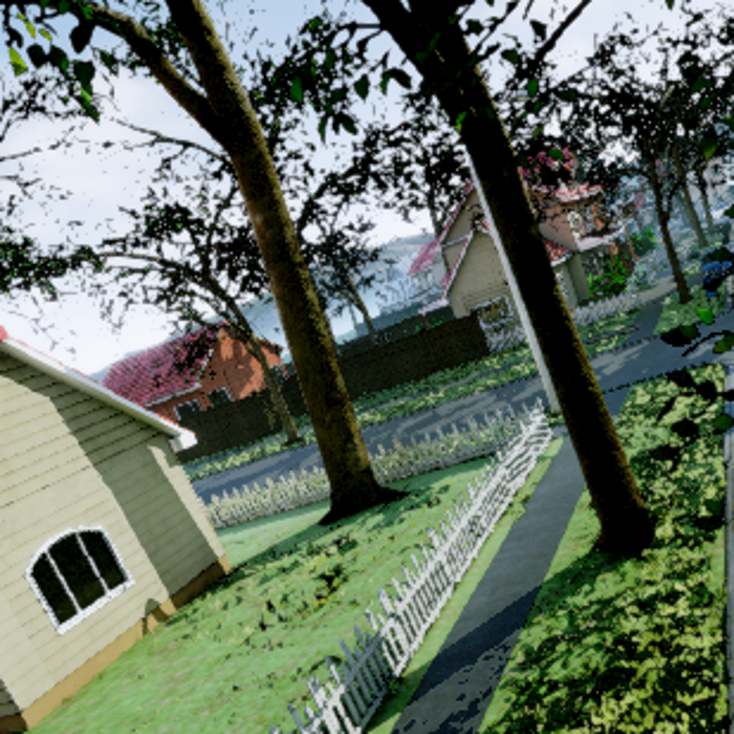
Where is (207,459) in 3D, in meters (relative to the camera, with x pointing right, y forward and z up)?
(-8.43, 44.02, -5.47)

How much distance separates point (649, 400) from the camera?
19031 millimetres

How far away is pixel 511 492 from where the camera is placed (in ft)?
50.9

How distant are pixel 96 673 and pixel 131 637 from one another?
1.06 meters

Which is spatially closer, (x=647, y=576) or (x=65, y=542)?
(x=647, y=576)

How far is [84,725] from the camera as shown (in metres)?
12.8

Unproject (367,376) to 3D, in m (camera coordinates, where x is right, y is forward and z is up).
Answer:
(0.28, 43.00, -0.80)

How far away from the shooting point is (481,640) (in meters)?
10.1

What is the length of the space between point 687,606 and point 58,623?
37.8ft

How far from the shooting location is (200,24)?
1883cm

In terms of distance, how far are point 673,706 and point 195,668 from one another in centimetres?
877

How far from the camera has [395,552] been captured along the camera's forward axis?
15.0 meters

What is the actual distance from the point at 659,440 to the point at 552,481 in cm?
251

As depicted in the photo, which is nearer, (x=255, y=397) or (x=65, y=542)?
(x=65, y=542)

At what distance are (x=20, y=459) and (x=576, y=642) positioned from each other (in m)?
11.2

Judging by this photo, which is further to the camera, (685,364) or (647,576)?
(685,364)

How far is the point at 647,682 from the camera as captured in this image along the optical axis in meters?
7.54

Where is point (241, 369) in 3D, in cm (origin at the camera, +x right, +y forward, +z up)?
(-834, 5645, -64)

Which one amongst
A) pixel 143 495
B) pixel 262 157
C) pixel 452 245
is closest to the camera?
pixel 143 495

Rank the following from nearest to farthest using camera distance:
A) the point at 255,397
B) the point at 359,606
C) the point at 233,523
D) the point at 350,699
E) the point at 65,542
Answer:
the point at 350,699, the point at 359,606, the point at 65,542, the point at 233,523, the point at 255,397

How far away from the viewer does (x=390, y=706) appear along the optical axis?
30.8ft

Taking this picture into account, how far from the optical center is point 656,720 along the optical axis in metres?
6.83

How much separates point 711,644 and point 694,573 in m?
1.80
